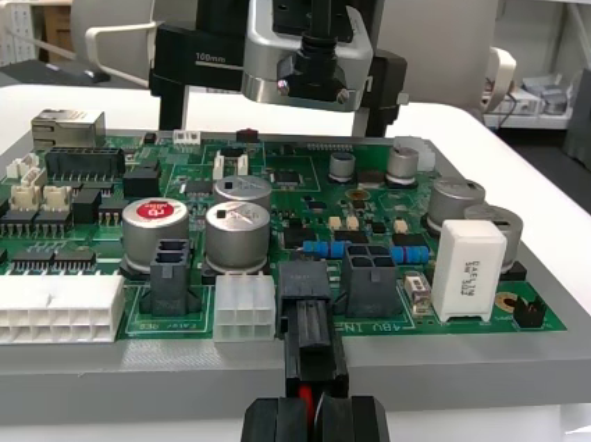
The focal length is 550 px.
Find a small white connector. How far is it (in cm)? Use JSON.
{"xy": [239, 306], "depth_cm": 12.6}
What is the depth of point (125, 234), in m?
0.15
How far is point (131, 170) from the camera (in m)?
0.20
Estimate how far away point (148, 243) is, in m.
0.15
